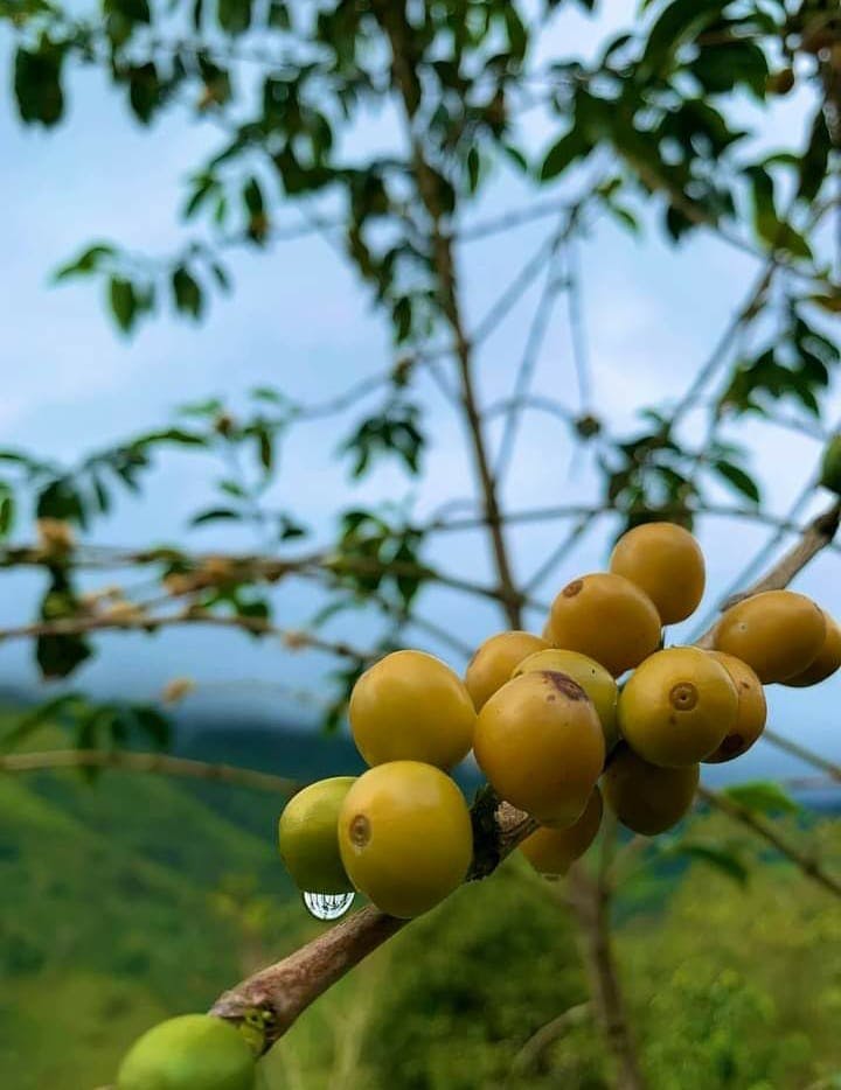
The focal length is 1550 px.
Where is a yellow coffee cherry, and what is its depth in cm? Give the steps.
Position in the image: (405, 837)
Edge pixels: (400, 761), (411, 917)
Size in the image = √((411 - 400)² + (917 - 761)²) = 156 px
Actual size ≈ 1.5 cm
Depth = focal length × actual size / size in the image = 1550 × 1.5 / 156 = 14.9 cm
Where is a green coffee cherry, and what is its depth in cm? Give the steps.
Position in the image: (315, 837)
Edge pixels: (313, 892), (320, 780)
Size in the image = √((320 - 313)² + (892 - 780)²) = 112 px
Actual size ≈ 1.2 cm
Depth = focal length × actual size / size in the image = 1550 × 1.2 / 112 = 16.6 cm
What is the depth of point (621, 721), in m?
0.166
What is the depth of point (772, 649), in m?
0.180
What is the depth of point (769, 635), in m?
0.180
